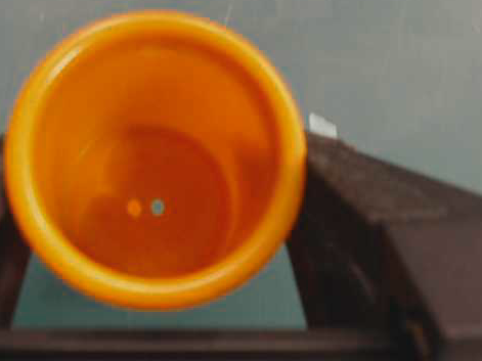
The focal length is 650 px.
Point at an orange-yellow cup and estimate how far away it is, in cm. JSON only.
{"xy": [157, 146], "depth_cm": 15.7}
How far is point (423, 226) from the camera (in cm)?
8.5
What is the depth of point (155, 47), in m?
0.136
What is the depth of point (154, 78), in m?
0.143
